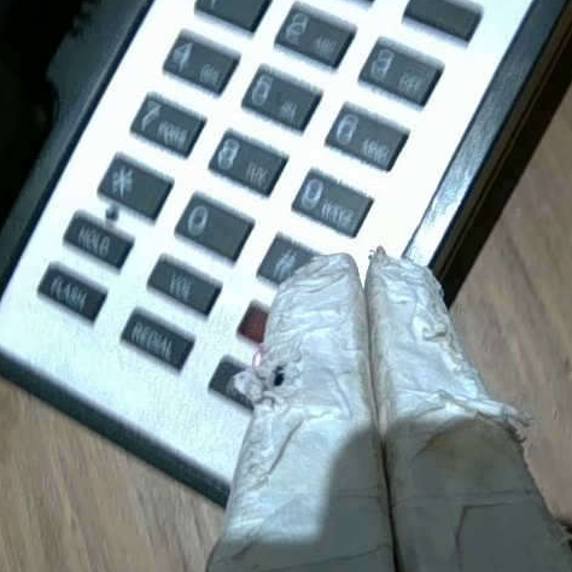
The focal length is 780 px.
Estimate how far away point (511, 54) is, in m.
0.155
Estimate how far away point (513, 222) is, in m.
0.193
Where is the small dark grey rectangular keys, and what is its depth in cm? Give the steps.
Pixel: (250, 163)
Opposite edges: (216, 148), (278, 177)
Size in pixels = √((278 - 216)² + (177 - 148)²) = 68 px
Actual size ≈ 1.5 cm
Distance = focal length · actual size / size in pixels = 780 · 1.5 / 68 = 17.2 cm
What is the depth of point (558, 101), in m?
0.199
